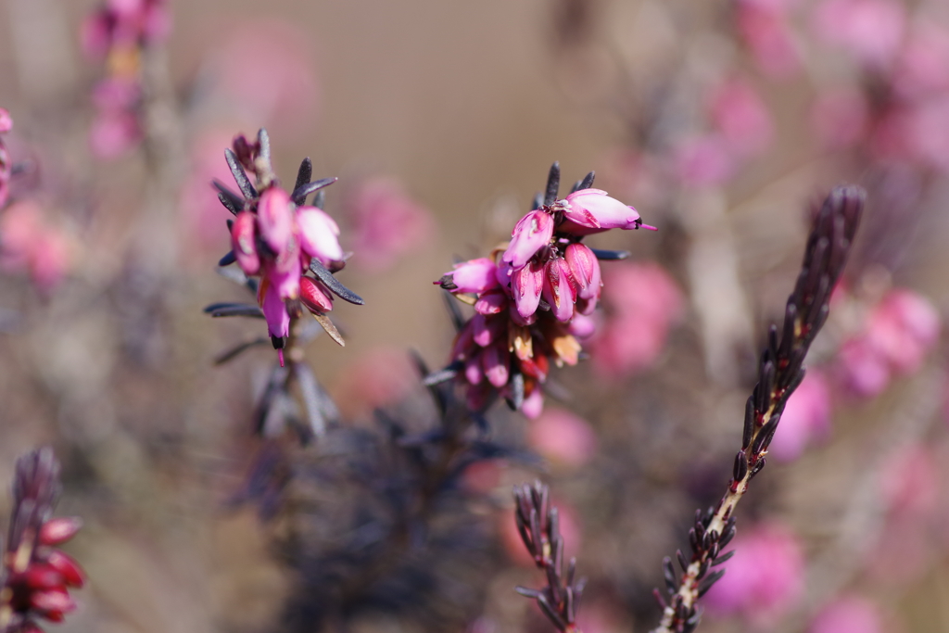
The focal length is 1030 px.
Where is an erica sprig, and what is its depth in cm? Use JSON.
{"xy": [534, 295], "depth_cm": 8.6}
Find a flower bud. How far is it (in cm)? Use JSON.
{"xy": [245, 243], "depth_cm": 8.3}
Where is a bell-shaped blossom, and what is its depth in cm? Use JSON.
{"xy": [596, 212], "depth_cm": 8.5}
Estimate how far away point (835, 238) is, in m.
0.083
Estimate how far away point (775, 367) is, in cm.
8.7
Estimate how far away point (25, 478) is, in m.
0.095
